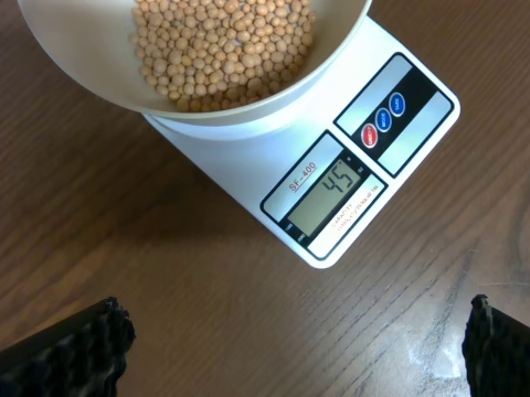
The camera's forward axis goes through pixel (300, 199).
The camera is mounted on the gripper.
Along the camera axes (x right, y down, z forward), how far is the red button from the camera in each direction? Give signed values in cm.
Answer: 4.4, -4.6, 24.1
Roughly where is the display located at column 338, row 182 relative to the camera, in cm? Use x right, y down, z forward for the axes and give x, y, z.
Answer: 2.4, -1.1, 23.8
